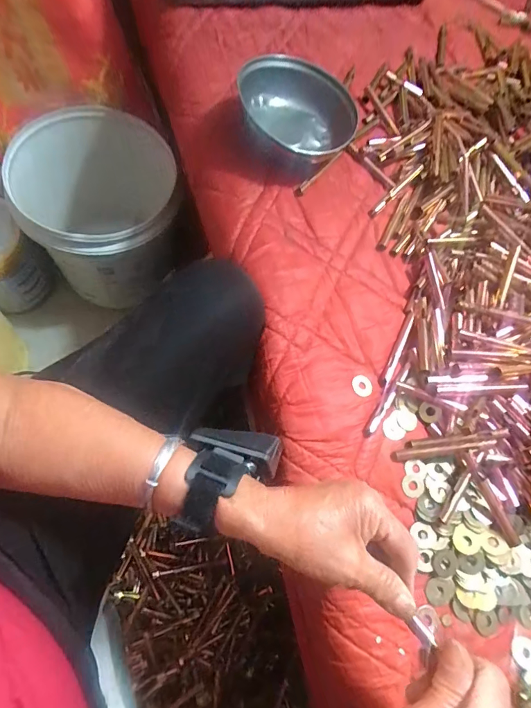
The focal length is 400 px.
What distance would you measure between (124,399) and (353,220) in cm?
32.4

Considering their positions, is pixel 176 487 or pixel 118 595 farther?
pixel 118 595

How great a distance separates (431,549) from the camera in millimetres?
352

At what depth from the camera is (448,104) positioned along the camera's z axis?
1.791 ft

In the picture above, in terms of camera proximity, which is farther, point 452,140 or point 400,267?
point 452,140

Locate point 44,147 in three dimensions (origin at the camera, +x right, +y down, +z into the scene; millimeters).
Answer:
(-392, -366, 713)

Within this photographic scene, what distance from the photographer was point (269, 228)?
438mm

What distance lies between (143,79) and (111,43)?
5.29 inches

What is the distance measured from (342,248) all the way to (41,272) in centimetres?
58.2

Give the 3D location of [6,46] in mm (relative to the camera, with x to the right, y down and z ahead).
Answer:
(-424, -504, 658)

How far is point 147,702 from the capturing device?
0.605 meters

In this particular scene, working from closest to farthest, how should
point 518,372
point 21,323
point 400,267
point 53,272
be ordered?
point 518,372, point 400,267, point 53,272, point 21,323

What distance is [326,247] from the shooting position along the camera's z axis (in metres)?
0.447

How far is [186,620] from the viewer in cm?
56.7

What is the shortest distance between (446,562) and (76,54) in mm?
889

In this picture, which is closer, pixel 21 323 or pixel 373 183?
pixel 373 183

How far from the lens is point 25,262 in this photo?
0.722 meters

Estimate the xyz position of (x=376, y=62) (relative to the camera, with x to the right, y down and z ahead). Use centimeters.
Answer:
(16.0, -41.8, 57.6)

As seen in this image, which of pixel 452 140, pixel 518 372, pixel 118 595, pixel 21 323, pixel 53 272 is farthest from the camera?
pixel 21 323

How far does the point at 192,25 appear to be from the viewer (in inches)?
21.14

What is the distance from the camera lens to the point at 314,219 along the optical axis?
0.449 meters

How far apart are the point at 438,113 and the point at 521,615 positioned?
555 millimetres

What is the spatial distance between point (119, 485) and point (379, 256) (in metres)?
0.356
